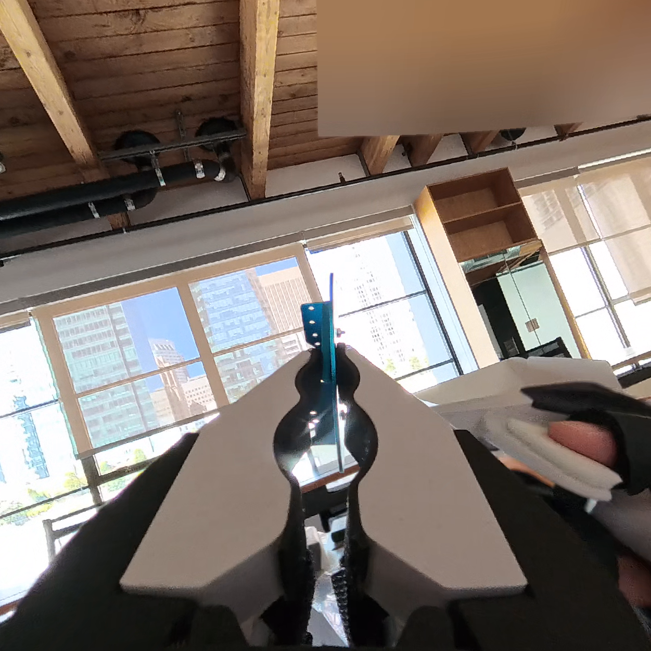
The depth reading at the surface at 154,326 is 13 feet.
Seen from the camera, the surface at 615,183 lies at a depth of 17 feet.
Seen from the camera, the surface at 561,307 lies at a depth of 14 feet.
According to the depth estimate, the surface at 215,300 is 14 feet from the camera.
